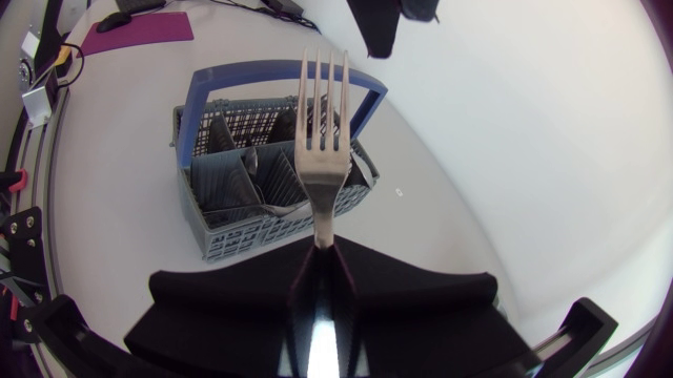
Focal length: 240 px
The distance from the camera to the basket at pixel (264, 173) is 282 millimetres.
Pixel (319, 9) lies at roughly 878 millimetres from the camera.
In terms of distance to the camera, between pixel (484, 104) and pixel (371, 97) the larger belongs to pixel (484, 104).
